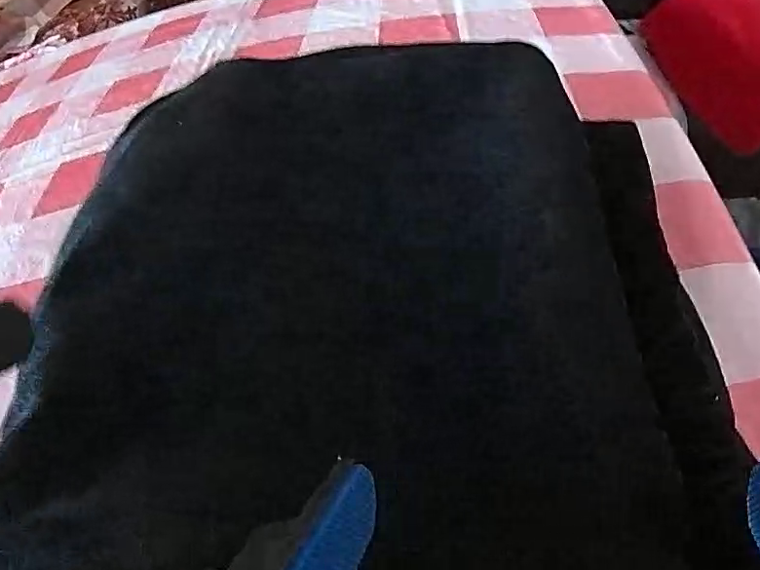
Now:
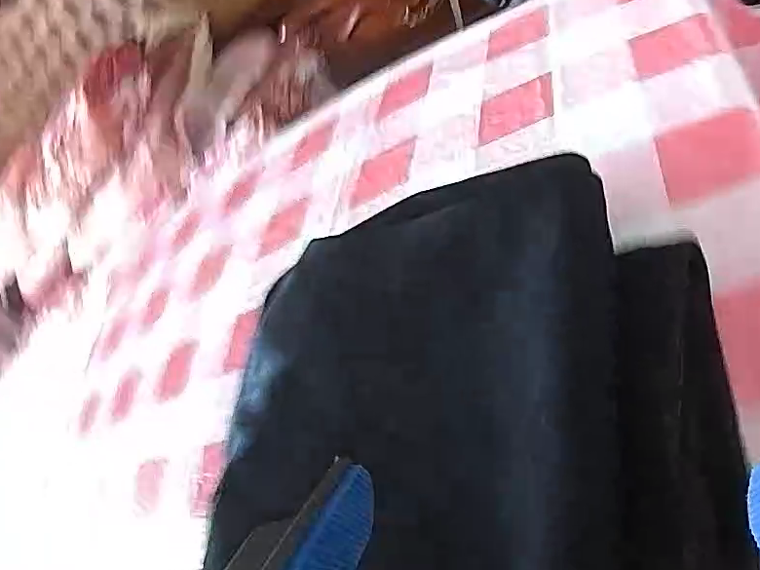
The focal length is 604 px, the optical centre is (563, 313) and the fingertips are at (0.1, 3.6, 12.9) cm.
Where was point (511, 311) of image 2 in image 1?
[478, 137]
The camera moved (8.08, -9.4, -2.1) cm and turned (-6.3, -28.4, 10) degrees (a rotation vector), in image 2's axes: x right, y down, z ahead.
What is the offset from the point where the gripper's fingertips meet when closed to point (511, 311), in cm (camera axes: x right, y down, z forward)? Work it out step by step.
In image 1: (478, 137)
Lens distortion: small
Without the rotation = (478, 137) rotated by (6.3, 28.4, -10) degrees = (749, 43)
Shift in y = 43 − 311 = -268 px
Pixels from centre = 43 − 313 = -270 px
Depth = (focal length × move down − pixels from centre × move ahead) / shift = (604 × (-9.4) − (-270) × (-2.1)) / (-268) = (-5677.6 − 567) / (-268) = -6244.6 / (-268) = 23.3 cm
Right of the camera = (x − centre x) × depth / focal length = (511 − 563) × 23.3 / 604 = -2.0 cm
Down from the camera = (y − centre y) × depth / focal length = (311 − 313) × 23.3 / 604 = -0.1 cm
Offset = (right, down, depth) − fingertips = (-2.0, -0.1, 23.3) − (0.1, 3.6, 12.9) = (-2.1, -3.7, 10.4) cm
Between the fingers? no
